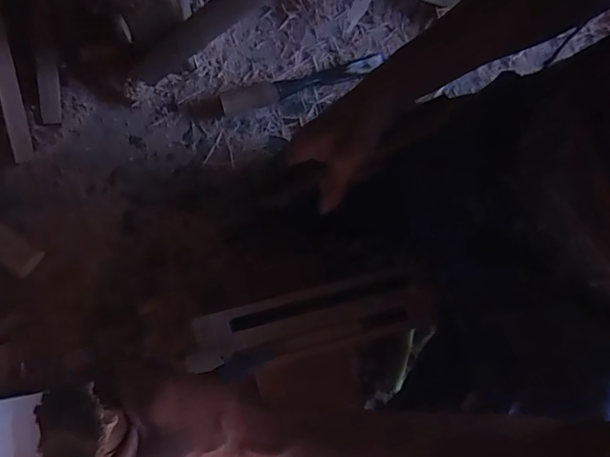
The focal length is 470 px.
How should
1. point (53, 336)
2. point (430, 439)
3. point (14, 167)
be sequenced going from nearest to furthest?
point (430, 439) < point (53, 336) < point (14, 167)

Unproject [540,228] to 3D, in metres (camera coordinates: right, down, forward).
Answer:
(0.199, 0.000, 0.407)

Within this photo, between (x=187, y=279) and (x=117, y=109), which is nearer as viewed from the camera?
(x=187, y=279)

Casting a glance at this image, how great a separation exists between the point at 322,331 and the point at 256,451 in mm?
249

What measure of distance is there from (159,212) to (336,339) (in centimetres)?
36.5

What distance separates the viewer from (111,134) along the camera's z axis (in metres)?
0.77

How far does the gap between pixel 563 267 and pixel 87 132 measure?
2.344 feet

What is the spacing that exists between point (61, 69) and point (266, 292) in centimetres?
50.9

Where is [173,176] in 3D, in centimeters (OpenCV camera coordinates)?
(-21.7, -8.6, 75.2)

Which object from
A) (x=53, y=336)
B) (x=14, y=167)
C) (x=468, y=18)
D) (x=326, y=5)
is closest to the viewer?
(x=468, y=18)

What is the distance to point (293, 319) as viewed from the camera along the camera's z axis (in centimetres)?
52.3

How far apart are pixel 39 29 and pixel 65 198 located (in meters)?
0.32

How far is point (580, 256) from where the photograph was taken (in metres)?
0.38

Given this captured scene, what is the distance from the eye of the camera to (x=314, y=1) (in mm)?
814

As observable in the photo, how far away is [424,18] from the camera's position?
81.7 centimetres

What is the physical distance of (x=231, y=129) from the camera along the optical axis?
2.538 ft

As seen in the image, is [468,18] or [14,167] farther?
[14,167]

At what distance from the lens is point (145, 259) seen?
2.319ft

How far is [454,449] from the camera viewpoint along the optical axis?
0.30 metres

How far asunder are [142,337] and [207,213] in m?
0.21

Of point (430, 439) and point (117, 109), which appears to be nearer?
point (430, 439)

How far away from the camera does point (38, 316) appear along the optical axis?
66.7 cm

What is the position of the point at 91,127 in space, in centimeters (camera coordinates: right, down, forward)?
(-36.1, -17.1, 76.7)
